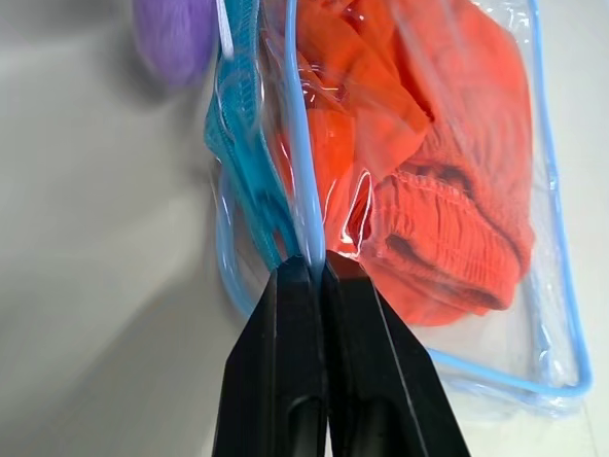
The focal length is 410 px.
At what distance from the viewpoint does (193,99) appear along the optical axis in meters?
0.12

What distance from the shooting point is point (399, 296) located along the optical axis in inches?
5.36

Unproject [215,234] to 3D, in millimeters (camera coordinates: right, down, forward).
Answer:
(-25, 2, 115)

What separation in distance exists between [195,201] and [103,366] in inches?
1.93

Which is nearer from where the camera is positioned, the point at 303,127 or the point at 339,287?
the point at 339,287

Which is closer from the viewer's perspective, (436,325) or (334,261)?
(334,261)

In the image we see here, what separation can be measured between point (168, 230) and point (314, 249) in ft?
0.14

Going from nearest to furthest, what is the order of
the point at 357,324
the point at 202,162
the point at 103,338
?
the point at 357,324 < the point at 103,338 < the point at 202,162

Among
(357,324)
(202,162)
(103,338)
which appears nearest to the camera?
(357,324)

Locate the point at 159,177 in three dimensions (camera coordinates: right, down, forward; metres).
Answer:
(-0.040, -0.014, 0.112)

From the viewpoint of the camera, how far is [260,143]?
0.335ft

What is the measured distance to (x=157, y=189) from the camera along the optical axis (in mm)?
110

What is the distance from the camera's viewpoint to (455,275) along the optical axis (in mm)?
140

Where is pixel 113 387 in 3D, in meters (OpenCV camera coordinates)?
(-0.043, 0.036, 0.089)

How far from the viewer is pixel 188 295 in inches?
4.12

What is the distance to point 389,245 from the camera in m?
0.12

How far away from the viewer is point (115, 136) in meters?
0.11

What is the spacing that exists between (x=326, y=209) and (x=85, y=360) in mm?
68

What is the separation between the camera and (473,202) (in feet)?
0.50

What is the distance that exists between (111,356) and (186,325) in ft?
0.06

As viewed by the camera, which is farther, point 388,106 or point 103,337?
point 388,106

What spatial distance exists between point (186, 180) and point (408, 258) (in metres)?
0.07

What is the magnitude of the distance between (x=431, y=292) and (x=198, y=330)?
3.21 inches
